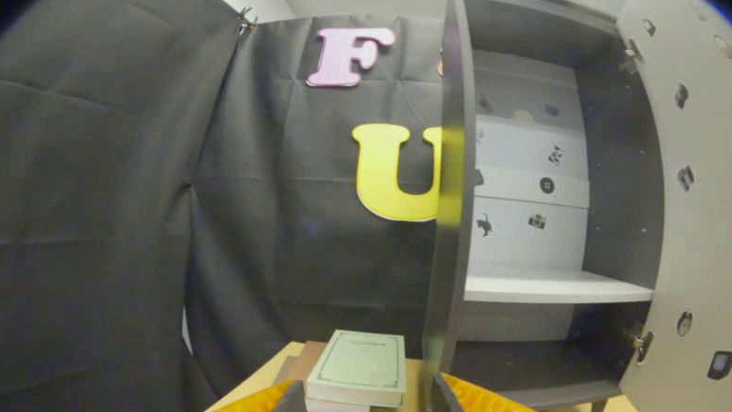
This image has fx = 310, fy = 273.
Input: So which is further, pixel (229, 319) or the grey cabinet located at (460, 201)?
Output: Pixel (229, 319)
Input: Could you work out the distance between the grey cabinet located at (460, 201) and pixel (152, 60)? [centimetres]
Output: 95.2 centimetres
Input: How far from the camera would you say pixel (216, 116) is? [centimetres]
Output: 93.2 centimetres
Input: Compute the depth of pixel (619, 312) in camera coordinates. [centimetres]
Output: 41.2 centimetres
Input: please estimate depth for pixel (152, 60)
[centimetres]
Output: 62.8 centimetres
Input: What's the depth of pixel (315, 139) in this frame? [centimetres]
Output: 93.7 centimetres
